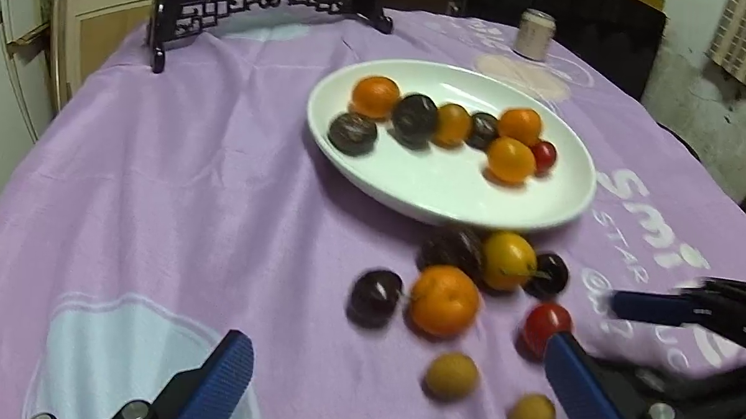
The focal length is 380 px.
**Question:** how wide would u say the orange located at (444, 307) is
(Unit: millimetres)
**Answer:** 37 mm

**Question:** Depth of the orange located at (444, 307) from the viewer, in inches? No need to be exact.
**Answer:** 8 in

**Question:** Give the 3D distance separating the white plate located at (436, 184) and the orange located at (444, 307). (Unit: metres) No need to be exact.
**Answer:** 0.13 m

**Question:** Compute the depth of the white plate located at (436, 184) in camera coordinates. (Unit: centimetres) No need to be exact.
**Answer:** 29 cm

